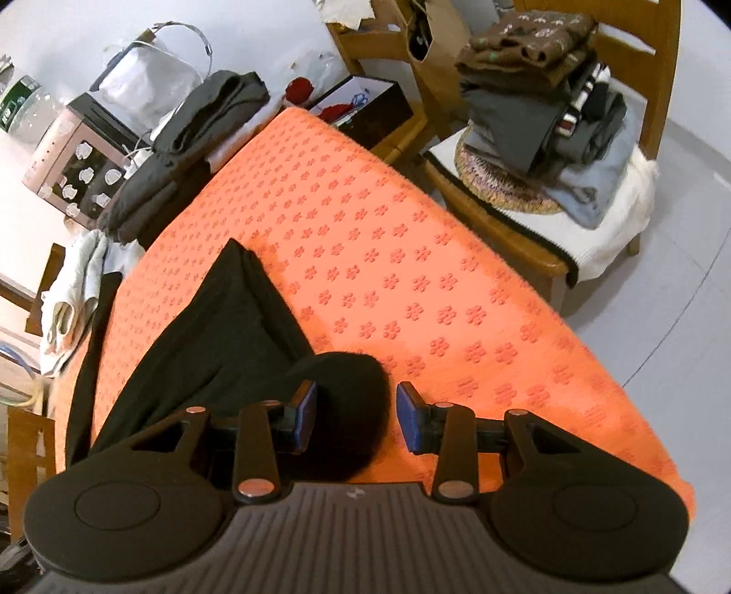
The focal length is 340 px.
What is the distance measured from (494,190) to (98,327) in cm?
78.5

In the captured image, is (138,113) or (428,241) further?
(138,113)

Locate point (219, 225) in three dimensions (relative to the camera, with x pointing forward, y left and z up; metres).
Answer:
(0.383, 0.169, 0.101)

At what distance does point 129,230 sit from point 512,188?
0.69 metres

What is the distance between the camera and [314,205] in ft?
1.00

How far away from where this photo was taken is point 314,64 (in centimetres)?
91.5

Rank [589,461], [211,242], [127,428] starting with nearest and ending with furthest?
[589,461] < [127,428] < [211,242]

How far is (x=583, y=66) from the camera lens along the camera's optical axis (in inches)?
13.54

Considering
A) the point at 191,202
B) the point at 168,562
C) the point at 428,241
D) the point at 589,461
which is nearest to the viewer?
the point at 168,562

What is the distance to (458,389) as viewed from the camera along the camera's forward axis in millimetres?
177

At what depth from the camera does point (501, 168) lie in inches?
24.41

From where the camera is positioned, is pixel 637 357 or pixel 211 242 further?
pixel 637 357

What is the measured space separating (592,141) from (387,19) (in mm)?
658

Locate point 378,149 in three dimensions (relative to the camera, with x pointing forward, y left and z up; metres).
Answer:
(0.852, -0.058, 0.431)

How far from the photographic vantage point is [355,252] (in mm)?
256

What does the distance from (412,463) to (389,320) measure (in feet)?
0.30

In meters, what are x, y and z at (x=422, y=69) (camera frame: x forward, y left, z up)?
(0.612, -0.145, 0.533)

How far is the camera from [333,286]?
0.827 feet

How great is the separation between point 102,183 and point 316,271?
91.0 cm

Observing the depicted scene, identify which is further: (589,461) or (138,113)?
(138,113)

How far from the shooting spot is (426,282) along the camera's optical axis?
215mm

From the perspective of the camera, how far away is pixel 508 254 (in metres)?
0.63

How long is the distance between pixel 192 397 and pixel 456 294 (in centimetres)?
23.5
